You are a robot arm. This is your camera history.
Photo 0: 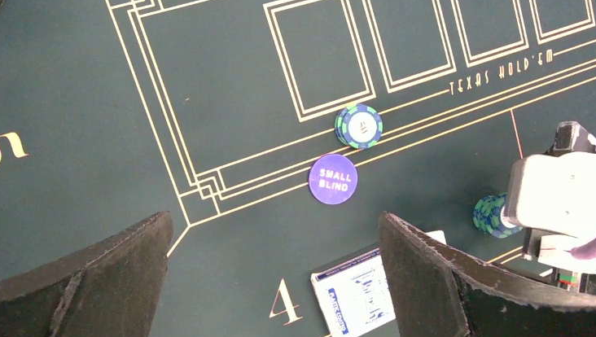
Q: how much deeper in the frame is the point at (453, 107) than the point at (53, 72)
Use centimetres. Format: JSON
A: {"estimate_cm": 8.2}
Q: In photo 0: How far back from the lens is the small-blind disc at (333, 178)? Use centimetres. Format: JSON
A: {"estimate_cm": 32.7}
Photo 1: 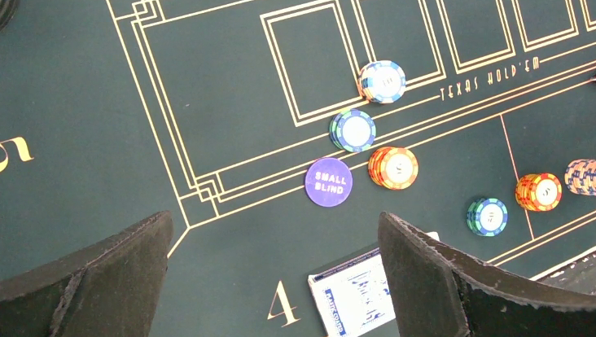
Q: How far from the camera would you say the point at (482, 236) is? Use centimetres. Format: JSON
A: {"estimate_cm": 37.5}
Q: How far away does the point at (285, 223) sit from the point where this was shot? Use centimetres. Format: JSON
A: {"estimate_cm": 33.3}
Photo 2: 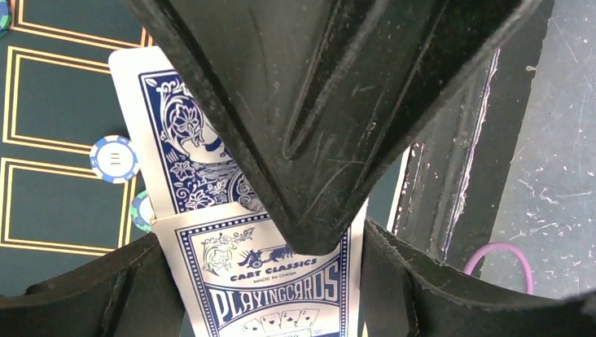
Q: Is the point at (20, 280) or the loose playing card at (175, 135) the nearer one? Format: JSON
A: {"estimate": "loose playing card at (175, 135)"}
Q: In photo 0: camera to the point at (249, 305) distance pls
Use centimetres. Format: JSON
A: {"estimate_cm": 32.4}
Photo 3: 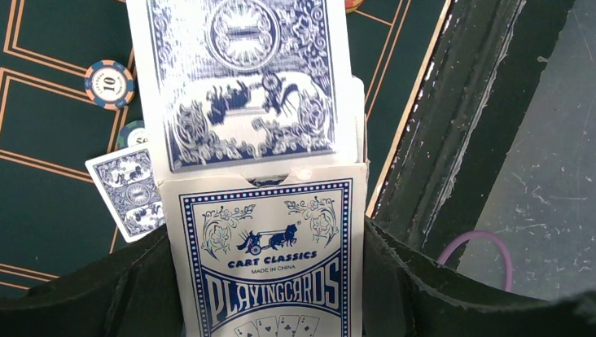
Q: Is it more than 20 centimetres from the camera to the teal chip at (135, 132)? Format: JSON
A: {"estimate": true}
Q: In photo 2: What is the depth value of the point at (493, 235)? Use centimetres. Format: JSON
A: {"estimate_cm": 37.9}
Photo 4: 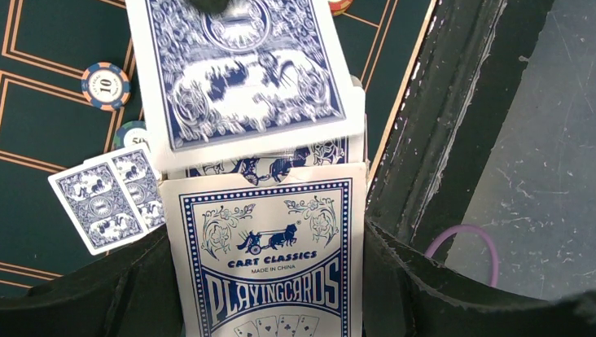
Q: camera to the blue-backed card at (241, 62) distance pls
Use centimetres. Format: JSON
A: {"estimate_cm": 10.2}
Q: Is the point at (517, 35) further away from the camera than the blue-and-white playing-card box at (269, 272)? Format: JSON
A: {"estimate": true}
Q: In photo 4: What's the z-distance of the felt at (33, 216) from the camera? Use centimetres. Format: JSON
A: {"estimate_cm": 32.9}
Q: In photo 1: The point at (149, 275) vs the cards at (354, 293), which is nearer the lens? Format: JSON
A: {"estimate": "point at (149, 275)"}
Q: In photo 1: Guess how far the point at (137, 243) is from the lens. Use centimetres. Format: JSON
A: {"estimate_cm": 11.4}
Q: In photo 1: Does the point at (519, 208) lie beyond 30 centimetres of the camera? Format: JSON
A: {"estimate": true}
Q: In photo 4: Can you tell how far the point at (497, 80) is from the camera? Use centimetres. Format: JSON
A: {"estimate_cm": 35.5}
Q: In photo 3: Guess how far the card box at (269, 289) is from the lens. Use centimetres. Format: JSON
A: {"estimate_cm": 11.8}
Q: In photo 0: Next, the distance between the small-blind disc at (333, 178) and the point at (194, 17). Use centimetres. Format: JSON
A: {"estimate_cm": 18.6}
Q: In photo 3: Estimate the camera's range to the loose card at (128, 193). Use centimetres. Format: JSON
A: {"estimate_cm": 32.0}
